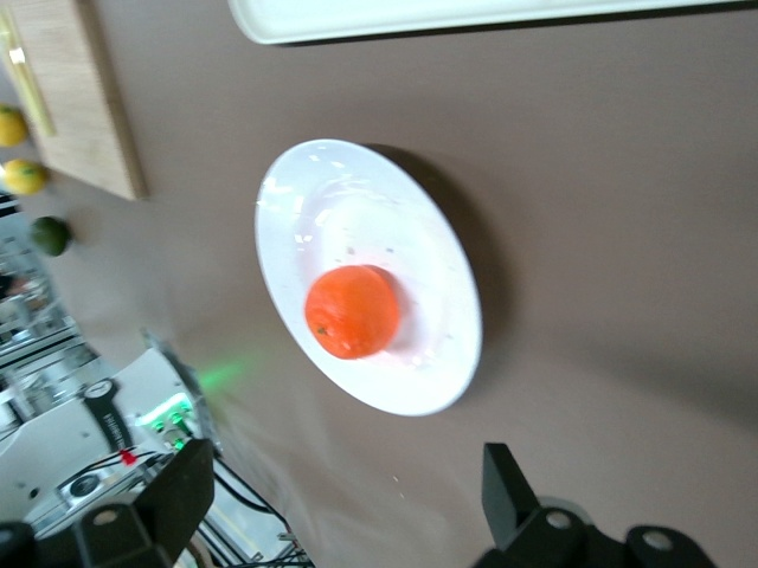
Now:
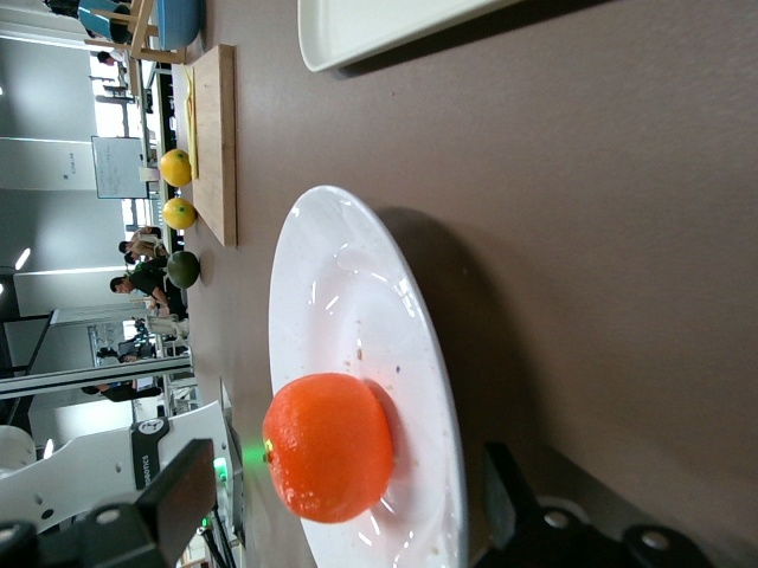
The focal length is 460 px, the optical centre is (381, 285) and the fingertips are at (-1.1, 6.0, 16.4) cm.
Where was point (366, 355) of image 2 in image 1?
[357, 249]
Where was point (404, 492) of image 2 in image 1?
[408, 324]
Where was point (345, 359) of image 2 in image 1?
[335, 258]
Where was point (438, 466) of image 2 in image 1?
[435, 298]
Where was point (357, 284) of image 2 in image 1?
[340, 204]
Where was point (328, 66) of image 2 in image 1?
[284, 42]
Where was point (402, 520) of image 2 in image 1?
[409, 341]
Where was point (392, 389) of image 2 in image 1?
[387, 264]
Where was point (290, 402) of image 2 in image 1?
[330, 290]
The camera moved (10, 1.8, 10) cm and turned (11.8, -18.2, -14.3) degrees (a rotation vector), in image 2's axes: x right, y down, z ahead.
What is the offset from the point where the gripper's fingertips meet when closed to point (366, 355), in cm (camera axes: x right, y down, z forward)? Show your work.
Same point in image 1: (357, 249)
Lens distortion: small
Corrected for the turn = (357, 249) rotated by (-11.8, 18.2, 14.3) degrees = (503, 358)
Disparity in x = 503 - 366 = 137 px
Pixels from centre = 503 - 381 = 122 px
Depth = (focal length * move right - pixels from centre * move ahead) / disparity = (460 * 10 - 122 * 10) / 137 = (4600 - 1220) / 137 = 3380 / 137 = 24.7 cm
Right of the camera = (x - centre x) * depth / focal length = (366 - 381) * 24.7 / 460 = -0.8 cm
Down from the camera = (y - centre y) * depth / focal length = (355 - 285) * 24.7 / 460 = 3.8 cm
Offset = (right, down, depth) - fingertips = (-0.8, 3.8, 24.7) - (-1.1, 6.0, 16.4) = (0.3, -2.2, 8.3) cm
Is that point where the fingertips would close? no
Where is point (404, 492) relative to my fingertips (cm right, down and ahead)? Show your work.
Same point in image 1: (408, 324)
Lens distortion: small
Corrected for the turn = (408, 324) rotated by (-11.8, 18.2, 14.3) degrees = (541, 455)
Disparity in x = 541 - 404 = 137 px
Pixels from centre = 541 - 381 = 160 px
Depth = (focal length * move right - pixels from centre * move ahead) / disparity = (460 * 10 - 160 * 10) / 137 = (4600 - 1600) / 137 = 3000 / 137 = 21.9 cm
Right of the camera = (x - centre x) * depth / focal length = (404 - 381) * 21.9 / 460 = 1.1 cm
Down from the camera = (y - centre y) * depth / focal length = (492 - 285) * 21.9 / 460 = 9.9 cm
Offset = (right, down, depth) - fingertips = (1.1, 9.9, 21.9) - (-1.1, 6.0, 16.4) = (2.2, 3.9, 5.5) cm
Is that point where the fingertips would close? no
